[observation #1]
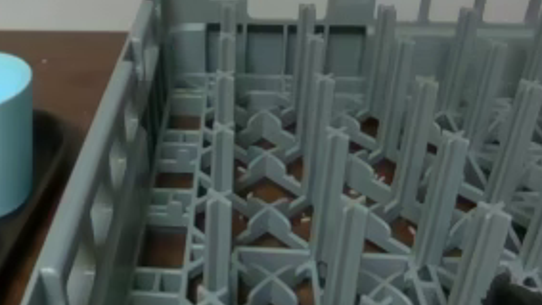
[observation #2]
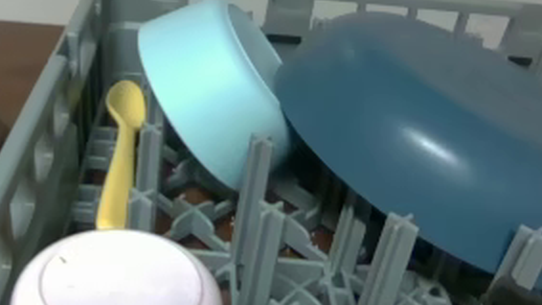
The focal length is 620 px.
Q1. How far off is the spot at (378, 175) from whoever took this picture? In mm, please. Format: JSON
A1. {"result_mm": 291}

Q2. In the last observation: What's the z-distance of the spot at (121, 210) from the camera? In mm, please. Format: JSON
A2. {"result_mm": 340}

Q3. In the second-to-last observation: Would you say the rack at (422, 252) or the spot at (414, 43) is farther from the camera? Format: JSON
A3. {"result": "spot at (414, 43)"}

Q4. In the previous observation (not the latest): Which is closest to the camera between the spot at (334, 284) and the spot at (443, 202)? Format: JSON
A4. {"result": "spot at (334, 284)"}

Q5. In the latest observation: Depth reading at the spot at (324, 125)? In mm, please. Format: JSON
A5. {"result_mm": 308}

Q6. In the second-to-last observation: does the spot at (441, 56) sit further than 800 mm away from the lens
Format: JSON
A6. {"result": false}

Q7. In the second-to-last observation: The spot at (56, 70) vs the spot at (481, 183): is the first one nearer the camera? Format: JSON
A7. {"result": false}

